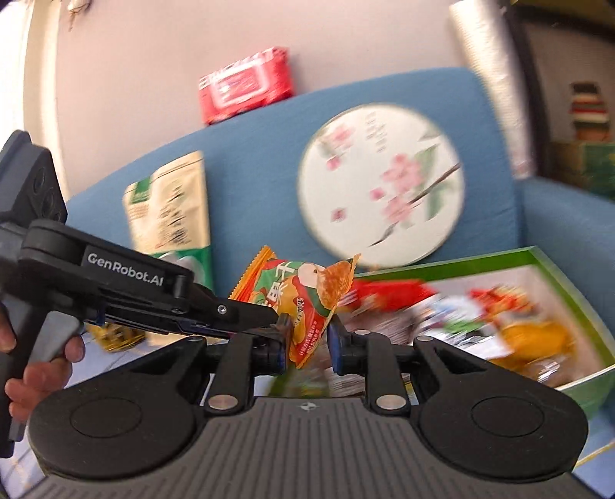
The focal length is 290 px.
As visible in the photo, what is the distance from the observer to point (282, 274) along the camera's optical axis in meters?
0.159

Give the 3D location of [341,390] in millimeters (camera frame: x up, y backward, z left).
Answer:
(-103, -192, -23)

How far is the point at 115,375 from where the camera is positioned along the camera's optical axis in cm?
5.7

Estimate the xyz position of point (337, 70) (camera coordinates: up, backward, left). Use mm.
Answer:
(302, -411, -45)

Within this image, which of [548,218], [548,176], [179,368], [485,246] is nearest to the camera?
[179,368]

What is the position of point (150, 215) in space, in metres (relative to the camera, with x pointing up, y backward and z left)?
(0.056, -0.403, 0.253)

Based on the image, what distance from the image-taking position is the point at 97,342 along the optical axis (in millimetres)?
441

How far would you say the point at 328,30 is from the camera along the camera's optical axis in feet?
1.274

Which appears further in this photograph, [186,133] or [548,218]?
[186,133]

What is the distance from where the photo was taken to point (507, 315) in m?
0.198

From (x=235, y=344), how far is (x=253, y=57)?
0.463 metres

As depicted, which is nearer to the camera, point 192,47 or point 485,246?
point 485,246

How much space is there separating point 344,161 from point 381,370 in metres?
0.299

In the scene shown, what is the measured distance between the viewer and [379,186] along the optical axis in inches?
12.92

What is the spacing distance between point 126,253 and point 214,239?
0.347 metres

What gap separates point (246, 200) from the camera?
40.8 cm

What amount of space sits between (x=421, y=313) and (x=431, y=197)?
0.493 feet

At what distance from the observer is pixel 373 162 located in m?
0.323

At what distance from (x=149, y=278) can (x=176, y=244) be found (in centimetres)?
32.5

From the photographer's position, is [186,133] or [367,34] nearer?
[367,34]

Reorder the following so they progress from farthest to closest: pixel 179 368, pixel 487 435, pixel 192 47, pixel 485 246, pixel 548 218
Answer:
pixel 192 47
pixel 485 246
pixel 548 218
pixel 179 368
pixel 487 435

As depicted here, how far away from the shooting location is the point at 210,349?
0.087m

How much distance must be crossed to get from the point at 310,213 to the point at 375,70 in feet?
0.897
